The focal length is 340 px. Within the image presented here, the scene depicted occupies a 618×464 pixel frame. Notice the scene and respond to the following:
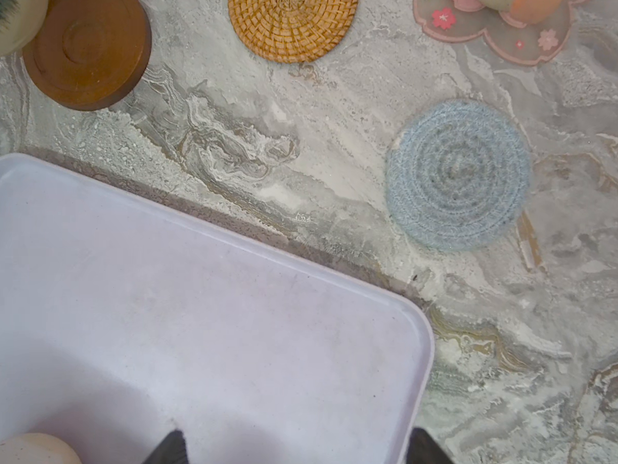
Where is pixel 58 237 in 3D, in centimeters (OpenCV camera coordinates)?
(-20.8, 0.5, 27.5)

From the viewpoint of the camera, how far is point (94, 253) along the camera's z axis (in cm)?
27.2

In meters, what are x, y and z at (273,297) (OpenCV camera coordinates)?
(-0.028, 0.047, 0.263)

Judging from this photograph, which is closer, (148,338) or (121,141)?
(148,338)

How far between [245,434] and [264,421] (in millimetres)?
17

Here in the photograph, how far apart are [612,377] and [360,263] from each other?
0.19 metres

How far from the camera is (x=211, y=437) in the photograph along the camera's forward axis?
250 millimetres

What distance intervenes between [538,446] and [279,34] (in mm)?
350

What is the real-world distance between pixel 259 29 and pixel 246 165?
0.344 ft

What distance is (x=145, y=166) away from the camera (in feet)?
0.93

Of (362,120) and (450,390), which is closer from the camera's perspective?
(450,390)

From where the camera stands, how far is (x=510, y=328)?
0.845ft

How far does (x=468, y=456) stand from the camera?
0.807ft

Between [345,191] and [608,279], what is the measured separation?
7.83 inches

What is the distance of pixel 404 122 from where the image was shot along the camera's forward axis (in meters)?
0.28

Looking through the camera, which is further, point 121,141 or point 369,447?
point 121,141

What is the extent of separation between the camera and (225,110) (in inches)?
11.34

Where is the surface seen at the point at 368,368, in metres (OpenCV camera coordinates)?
(0.044, 0.095, 0.253)

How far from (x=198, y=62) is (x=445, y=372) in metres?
0.30

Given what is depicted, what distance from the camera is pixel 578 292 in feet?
0.85

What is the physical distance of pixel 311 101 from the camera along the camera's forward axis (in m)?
0.29
